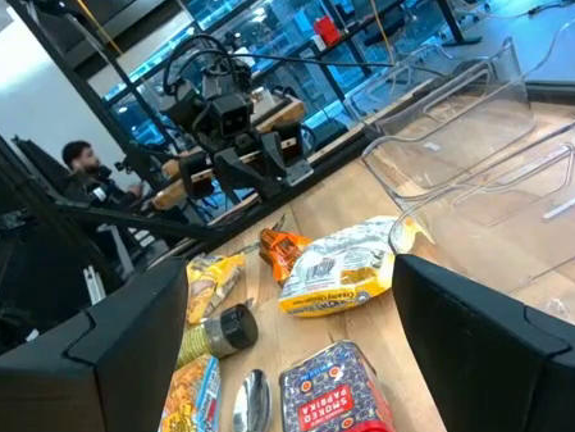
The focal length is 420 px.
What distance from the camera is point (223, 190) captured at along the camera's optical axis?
584 mm

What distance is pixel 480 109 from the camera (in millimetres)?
486

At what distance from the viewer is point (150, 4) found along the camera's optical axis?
11.616 feet

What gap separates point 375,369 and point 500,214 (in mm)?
192

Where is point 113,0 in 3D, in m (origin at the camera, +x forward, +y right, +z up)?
(3.474, -1.515, 1.872)

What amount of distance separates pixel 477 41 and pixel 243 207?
4.06 metres

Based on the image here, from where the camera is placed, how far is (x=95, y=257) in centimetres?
76.4

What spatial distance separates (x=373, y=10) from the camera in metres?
3.91

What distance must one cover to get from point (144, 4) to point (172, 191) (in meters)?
2.59

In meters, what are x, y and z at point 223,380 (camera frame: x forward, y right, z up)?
(0.427, -0.066, -0.168)

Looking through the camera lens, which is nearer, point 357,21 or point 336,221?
point 336,221

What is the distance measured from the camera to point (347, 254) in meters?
0.41

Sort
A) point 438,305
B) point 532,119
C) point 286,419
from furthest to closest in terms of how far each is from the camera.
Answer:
point 532,119
point 286,419
point 438,305

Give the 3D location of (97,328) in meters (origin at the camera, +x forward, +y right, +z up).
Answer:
(0.067, -0.031, -0.018)

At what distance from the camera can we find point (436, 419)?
0.882ft

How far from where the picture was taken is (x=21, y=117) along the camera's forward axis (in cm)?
341.1

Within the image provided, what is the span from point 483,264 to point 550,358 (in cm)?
32.0

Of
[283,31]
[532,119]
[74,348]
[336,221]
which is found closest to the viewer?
[74,348]

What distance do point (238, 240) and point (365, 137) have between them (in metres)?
0.30

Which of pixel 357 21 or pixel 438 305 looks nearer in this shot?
pixel 438 305

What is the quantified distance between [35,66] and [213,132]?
3605 mm

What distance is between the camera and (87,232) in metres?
0.77
